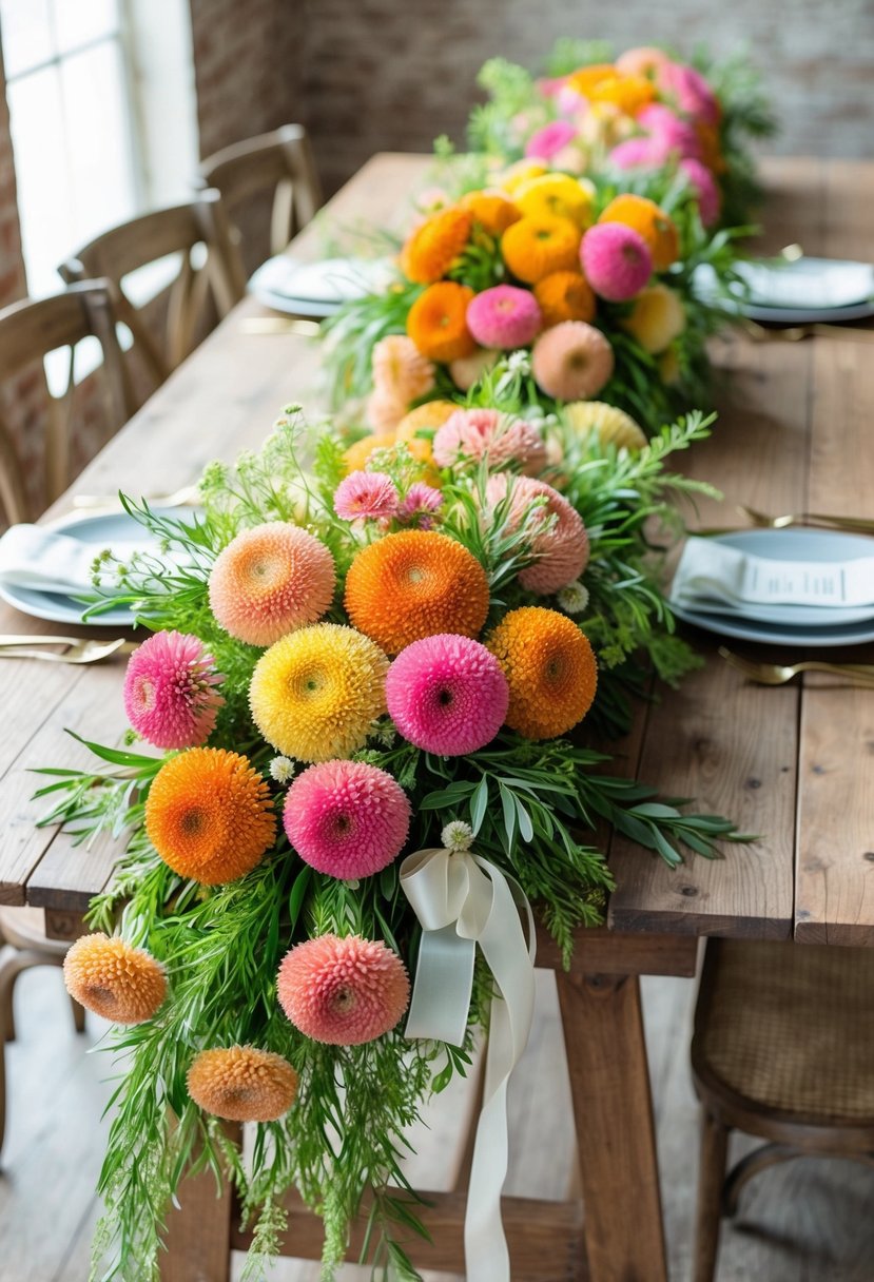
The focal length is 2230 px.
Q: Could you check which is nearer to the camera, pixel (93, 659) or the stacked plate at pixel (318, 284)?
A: Pixel (93, 659).
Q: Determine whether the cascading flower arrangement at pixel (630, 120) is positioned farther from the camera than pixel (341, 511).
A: Yep.
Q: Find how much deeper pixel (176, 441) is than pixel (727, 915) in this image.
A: 0.80 m.
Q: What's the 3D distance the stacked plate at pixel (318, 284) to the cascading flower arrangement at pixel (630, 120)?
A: 0.58 m.
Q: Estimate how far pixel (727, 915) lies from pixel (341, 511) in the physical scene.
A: 0.57 m.
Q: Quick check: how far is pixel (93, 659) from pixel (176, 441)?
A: 0.57 m.
